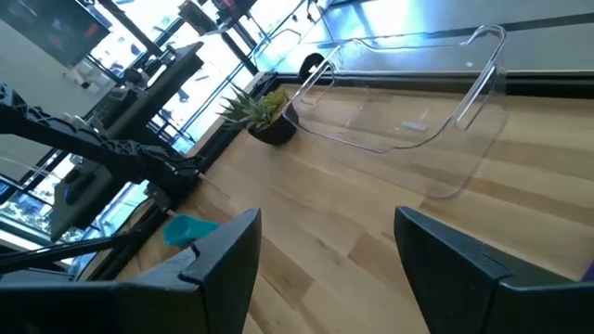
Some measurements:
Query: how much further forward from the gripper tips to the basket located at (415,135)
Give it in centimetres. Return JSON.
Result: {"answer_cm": 31.1}
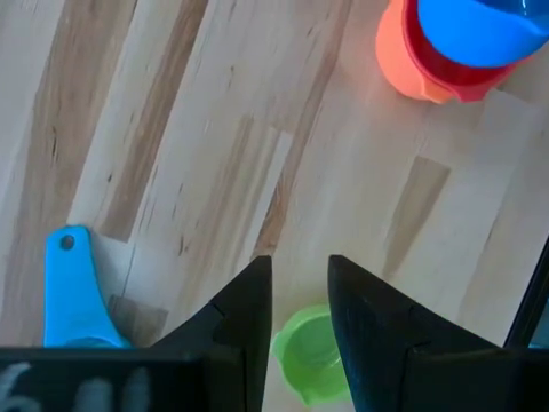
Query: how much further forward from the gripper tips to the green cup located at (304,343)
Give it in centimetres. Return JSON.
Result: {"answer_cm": 12.7}
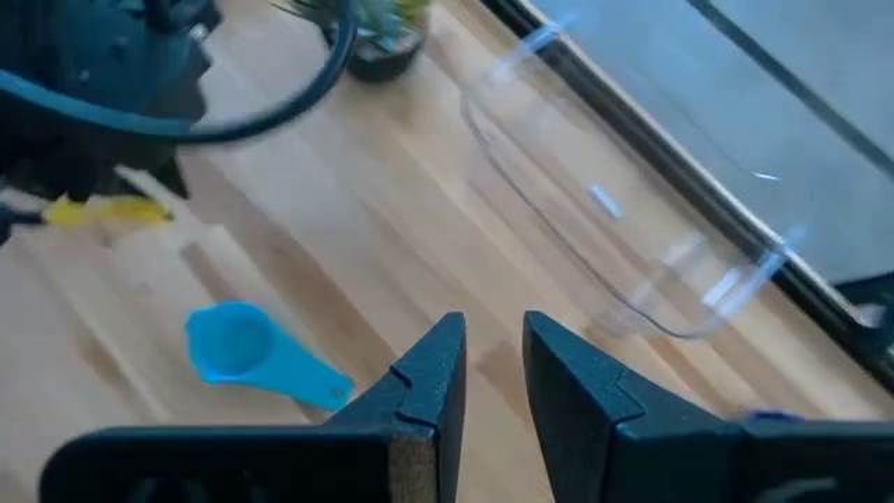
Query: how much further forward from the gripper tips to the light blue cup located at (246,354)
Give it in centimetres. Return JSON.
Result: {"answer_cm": 21.5}
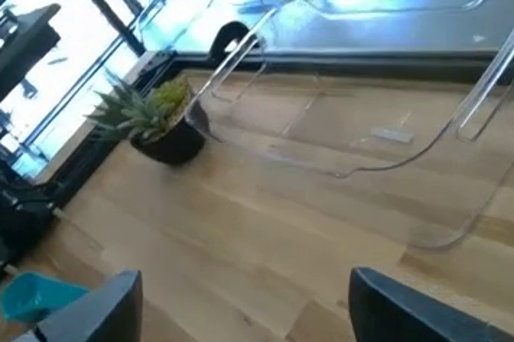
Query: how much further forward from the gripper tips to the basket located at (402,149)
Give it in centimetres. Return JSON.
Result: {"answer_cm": 30.5}
